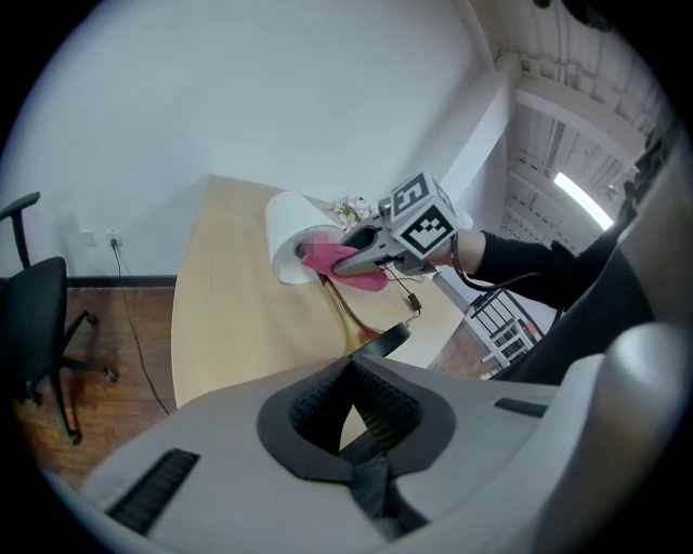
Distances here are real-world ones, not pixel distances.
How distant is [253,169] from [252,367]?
2.859 ft

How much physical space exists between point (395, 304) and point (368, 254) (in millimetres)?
307

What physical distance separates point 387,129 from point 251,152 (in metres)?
0.821

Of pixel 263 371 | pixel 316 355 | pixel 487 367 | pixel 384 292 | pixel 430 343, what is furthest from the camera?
pixel 487 367

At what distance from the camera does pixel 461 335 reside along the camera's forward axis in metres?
2.239

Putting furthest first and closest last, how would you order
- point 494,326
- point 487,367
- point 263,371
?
point 494,326 → point 487,367 → point 263,371

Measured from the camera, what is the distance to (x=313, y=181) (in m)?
0.880

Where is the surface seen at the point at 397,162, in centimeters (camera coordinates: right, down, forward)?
(38.2, -84.0, 106.5)

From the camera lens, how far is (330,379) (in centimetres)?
8.0

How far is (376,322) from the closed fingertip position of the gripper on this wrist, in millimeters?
290

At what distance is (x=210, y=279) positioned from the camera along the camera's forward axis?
0.809 ft

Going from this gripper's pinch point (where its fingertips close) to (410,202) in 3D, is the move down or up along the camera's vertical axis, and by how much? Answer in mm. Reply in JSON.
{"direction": "up", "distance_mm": 137}

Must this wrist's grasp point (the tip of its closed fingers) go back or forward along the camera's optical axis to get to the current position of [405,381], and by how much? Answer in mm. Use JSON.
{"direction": "back", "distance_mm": 47}

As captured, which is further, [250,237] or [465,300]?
[465,300]

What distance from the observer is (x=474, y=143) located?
35.63 inches

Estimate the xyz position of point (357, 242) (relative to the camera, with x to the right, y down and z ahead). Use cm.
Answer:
(1.9, -5.5, 28.7)

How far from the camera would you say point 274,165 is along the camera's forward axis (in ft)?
2.307

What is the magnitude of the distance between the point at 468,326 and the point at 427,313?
3093mm

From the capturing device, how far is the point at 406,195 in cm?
18.8

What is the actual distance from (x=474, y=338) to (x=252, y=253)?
11.480 ft

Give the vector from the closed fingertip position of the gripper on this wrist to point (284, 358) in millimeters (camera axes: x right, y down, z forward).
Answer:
(-103, 75, 111)

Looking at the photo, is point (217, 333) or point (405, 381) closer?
point (405, 381)

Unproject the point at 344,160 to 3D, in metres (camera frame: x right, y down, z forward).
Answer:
(-0.015, -0.692, 0.879)

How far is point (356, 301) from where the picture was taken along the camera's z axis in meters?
0.413

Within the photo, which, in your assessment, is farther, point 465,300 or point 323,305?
point 465,300

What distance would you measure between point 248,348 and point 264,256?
0.229m

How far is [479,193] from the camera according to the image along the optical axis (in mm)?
2236
